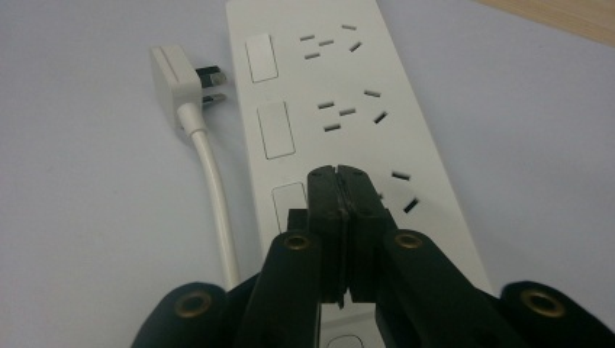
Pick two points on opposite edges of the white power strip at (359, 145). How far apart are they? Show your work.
Physical size ≈ 8.4 cm
Endpoints: (250, 163), (430, 135)
Apparent size = √((430 - 250)² + (163 - 135)²) = 182 px
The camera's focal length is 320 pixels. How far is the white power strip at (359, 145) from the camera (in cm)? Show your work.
Depth = focal length · physical size / apparent size = 320 · 8.4 / 182 = 14.8 cm
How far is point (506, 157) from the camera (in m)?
0.159
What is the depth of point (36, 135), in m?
0.195
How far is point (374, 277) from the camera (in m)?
0.076
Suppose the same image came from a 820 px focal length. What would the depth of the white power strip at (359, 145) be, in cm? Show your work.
Depth = focal length · physical size / apparent size = 820 · 8.4 / 182 = 37.8 cm
